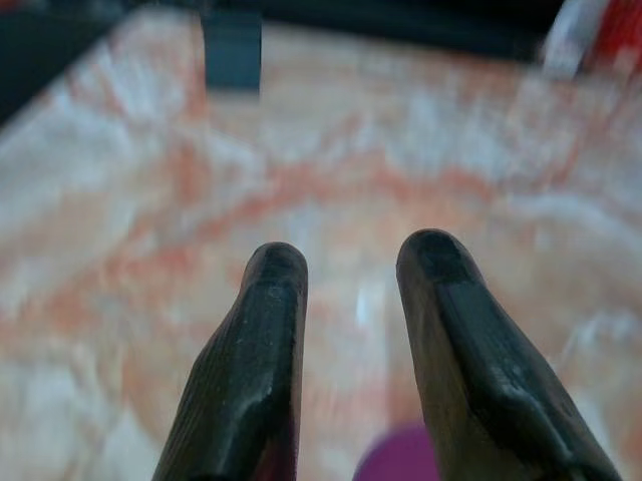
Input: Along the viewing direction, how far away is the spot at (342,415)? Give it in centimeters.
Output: 24
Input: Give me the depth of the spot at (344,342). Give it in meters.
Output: 0.28
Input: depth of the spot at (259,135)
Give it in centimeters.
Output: 43
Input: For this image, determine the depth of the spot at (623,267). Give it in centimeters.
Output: 37
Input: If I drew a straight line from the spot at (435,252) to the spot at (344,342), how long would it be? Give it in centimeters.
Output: 20
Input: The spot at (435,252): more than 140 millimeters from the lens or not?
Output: no
